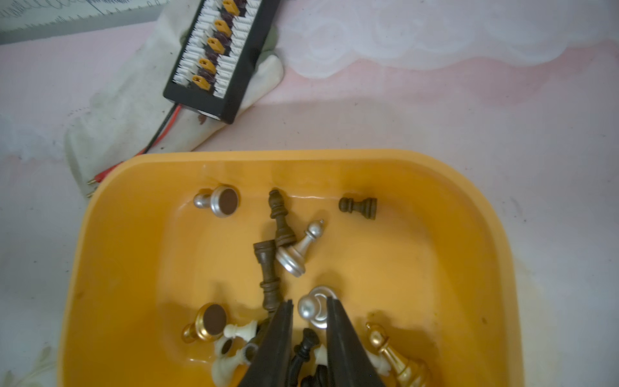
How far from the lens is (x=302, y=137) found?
0.189m

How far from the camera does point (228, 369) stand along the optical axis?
6.28 inches

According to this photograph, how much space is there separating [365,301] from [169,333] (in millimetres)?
167

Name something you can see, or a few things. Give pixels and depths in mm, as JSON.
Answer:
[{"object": "storage box", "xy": [133, 251], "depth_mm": 171}]

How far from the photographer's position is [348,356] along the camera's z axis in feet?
0.213

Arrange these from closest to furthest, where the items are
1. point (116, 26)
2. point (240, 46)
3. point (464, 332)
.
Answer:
point (464, 332) → point (240, 46) → point (116, 26)

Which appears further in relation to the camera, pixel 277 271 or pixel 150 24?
pixel 150 24

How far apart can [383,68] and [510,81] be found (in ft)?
0.298

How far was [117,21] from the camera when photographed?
0.933ft

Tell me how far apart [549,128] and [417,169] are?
0.123 m

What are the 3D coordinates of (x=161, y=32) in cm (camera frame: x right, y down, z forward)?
(-15.0, -15.1, 22.5)

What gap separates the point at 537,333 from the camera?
13.5 centimetres

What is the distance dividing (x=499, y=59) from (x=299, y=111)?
6.18 inches

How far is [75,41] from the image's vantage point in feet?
0.916

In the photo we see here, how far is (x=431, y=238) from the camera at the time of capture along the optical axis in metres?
0.148

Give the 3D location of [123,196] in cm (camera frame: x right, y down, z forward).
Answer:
(-13.2, 0.5, 15.6)

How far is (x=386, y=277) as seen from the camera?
0.506 ft

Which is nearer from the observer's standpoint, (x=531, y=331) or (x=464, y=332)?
(x=464, y=332)
